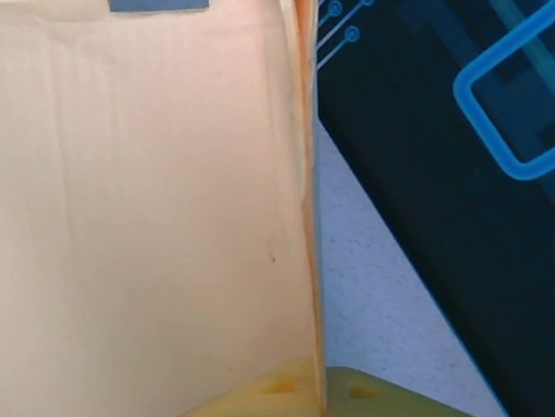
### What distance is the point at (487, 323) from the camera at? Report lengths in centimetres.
I'd say 55.8 centimetres.

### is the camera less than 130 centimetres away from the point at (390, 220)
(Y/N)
Y

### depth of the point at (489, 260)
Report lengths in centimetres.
Maybe 53.8 centimetres.

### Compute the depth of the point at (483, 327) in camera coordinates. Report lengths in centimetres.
56.3 centimetres, roughly.

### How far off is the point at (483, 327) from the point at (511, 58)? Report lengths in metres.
Estimated: 0.297 metres.

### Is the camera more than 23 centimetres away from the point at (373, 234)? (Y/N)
Y

